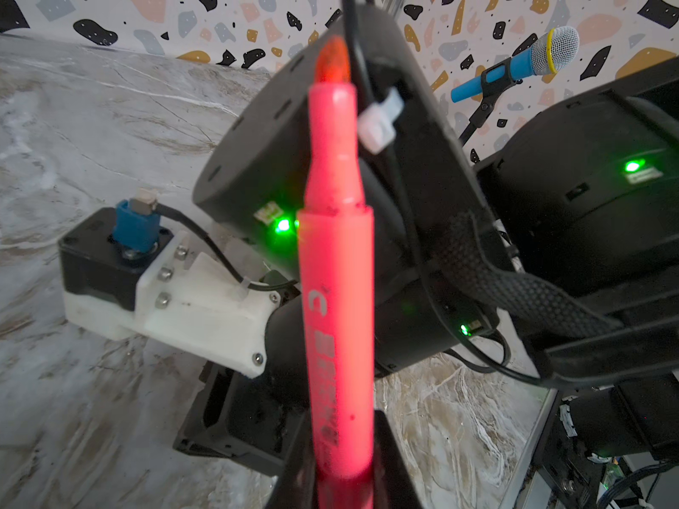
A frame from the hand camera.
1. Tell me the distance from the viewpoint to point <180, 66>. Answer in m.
0.476m
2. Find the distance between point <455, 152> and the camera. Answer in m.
0.072m
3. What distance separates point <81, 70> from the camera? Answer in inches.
15.0in
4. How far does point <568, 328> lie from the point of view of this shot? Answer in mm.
84mm
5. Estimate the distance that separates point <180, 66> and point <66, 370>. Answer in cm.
45.4cm
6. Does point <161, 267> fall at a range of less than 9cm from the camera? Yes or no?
no
